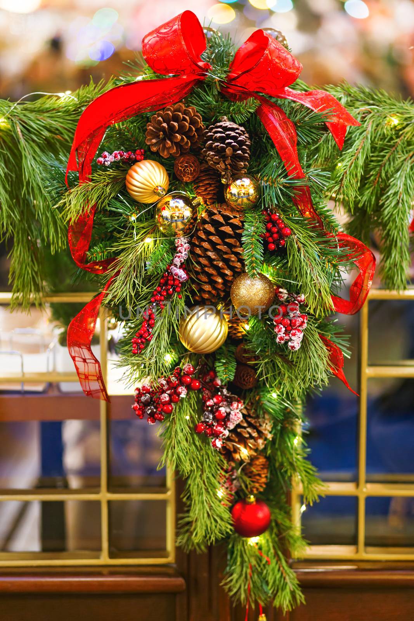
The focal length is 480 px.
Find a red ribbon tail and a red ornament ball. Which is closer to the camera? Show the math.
Red ribbon tail: at (286, 153), depth ≈ 60.7 cm
Red ornament ball: at (251, 518), depth ≈ 77.4 cm
Depths: 60.7 < 77.4
Answer: red ribbon tail
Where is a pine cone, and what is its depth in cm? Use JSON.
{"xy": [217, 252], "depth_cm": 63.0}
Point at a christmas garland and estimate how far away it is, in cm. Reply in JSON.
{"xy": [217, 281], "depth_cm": 64.2}
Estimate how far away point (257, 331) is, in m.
0.674
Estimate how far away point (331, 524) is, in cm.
103.0
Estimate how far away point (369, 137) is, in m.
0.774
